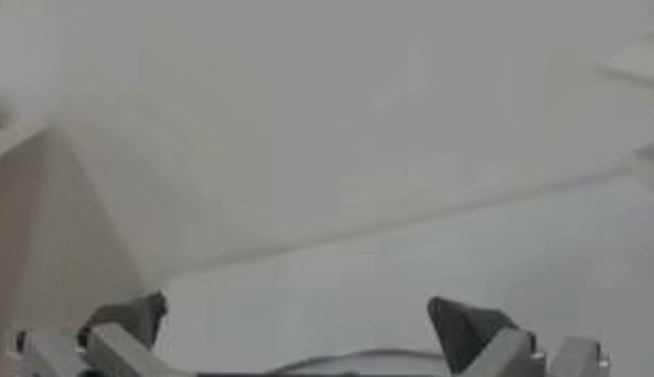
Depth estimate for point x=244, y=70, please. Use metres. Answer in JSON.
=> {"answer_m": 0.696}
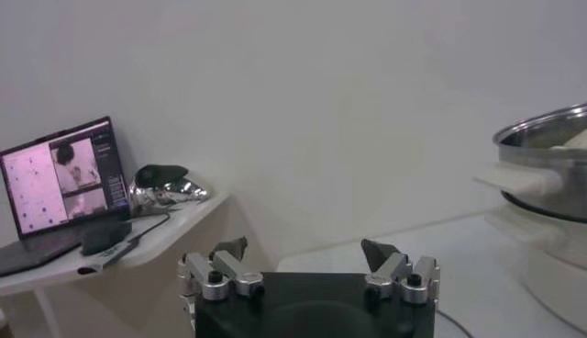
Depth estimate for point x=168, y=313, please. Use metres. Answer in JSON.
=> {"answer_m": 0.861}
